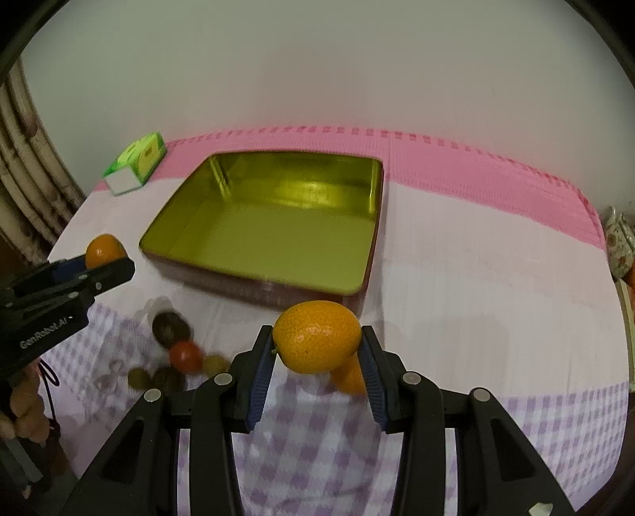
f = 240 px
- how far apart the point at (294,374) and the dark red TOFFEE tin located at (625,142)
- not in view
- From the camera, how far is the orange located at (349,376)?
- 5.7 in
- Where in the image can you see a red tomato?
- (186,356)
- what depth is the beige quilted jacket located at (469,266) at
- no beige quilted jacket in this image
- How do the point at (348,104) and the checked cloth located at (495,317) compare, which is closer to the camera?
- the checked cloth located at (495,317)
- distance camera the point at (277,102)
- 14.6 in
